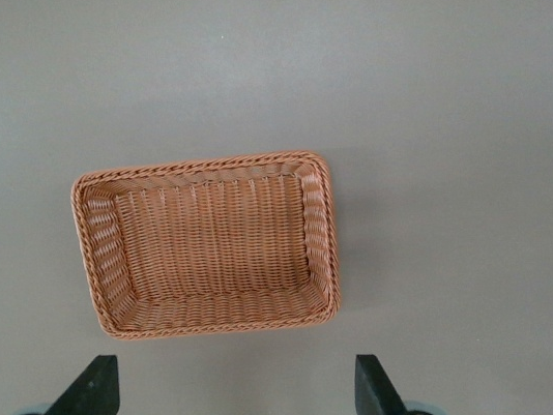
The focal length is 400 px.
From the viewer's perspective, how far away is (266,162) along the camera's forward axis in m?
0.516

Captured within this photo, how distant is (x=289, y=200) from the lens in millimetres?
580

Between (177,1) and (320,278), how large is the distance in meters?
0.423

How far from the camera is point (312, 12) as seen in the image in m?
0.528

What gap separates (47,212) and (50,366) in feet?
0.835

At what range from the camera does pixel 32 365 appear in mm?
624

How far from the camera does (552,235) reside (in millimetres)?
591

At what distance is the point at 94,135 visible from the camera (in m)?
0.556

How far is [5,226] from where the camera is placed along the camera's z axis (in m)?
0.579

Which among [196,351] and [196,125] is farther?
[196,351]

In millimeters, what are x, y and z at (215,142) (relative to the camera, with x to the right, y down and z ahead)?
(-85, -91, 560)

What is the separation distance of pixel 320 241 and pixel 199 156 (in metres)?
0.207

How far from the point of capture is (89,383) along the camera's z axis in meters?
0.125

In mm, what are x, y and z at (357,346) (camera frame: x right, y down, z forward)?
(126, 215, 623)

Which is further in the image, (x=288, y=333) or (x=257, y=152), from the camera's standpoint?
(x=288, y=333)

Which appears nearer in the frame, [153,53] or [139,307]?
[153,53]

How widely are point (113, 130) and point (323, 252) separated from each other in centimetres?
33.8

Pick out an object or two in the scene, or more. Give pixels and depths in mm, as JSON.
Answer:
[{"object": "brown basket", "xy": [322, 229], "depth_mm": 545}]
